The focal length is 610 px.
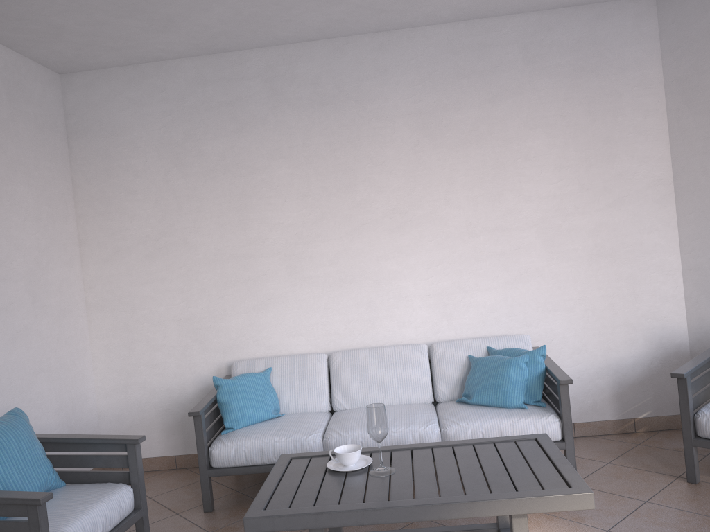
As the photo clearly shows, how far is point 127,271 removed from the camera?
14.4 ft

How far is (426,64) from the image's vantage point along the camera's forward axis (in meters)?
4.20

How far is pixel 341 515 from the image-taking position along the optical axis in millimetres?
2226

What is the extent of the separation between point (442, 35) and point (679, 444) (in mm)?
3070

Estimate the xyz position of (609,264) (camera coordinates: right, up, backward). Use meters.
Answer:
(1.71, 0.01, -4.14)

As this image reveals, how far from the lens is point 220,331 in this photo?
4353mm

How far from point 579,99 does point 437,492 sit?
294 cm

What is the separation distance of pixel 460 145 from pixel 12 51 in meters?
2.94

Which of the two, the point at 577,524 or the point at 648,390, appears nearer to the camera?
the point at 577,524

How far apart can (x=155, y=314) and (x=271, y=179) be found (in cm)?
127

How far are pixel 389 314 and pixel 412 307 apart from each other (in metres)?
0.17

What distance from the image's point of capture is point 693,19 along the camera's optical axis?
3919mm

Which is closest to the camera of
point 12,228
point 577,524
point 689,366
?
point 577,524

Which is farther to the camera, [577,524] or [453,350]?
[453,350]

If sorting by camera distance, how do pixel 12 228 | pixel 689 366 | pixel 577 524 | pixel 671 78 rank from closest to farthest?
pixel 577 524 → pixel 689 366 → pixel 12 228 → pixel 671 78

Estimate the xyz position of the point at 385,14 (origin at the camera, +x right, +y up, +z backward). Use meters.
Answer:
(0.19, 1.60, -3.93)

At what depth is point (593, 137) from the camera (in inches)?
163

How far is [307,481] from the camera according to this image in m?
2.58

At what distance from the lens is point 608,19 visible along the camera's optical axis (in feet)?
13.5

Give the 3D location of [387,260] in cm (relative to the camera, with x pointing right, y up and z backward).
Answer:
(23, 4, -426)

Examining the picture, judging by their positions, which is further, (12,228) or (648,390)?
(648,390)

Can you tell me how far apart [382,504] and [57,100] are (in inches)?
144

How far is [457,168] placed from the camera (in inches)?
165
